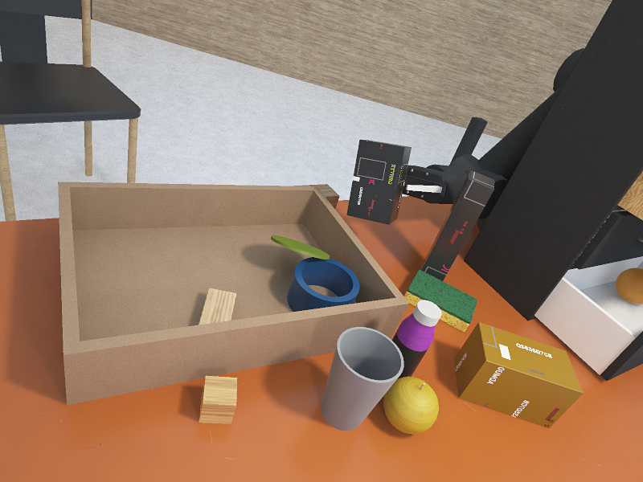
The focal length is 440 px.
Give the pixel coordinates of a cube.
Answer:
(218,400)

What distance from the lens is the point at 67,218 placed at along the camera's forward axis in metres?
0.545

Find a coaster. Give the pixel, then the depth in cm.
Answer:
(300, 247), 64.4 cm

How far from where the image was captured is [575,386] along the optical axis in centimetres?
54.7

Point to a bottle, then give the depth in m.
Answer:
(416, 335), 0.518 m

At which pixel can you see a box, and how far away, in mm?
(378, 181), 695 mm

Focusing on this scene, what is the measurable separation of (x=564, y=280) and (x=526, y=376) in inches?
10.05

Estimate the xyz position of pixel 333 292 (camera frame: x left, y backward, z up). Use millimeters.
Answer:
(-18, -683, -78)

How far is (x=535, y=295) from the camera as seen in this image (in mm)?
753

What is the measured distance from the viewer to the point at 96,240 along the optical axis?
0.632 metres

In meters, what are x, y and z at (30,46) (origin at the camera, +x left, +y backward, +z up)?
(1.438, -2.192, 0.958)

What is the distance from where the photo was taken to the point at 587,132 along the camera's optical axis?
0.662 metres

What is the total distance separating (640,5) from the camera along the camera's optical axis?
0.593 m

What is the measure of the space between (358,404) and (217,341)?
162mm

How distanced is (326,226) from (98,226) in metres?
0.349

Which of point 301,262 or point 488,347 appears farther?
point 301,262

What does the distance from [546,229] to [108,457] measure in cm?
68.4

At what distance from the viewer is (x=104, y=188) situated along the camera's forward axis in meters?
0.618

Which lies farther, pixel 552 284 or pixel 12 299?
pixel 552 284

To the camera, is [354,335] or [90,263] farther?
[90,263]

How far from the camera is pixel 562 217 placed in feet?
2.310
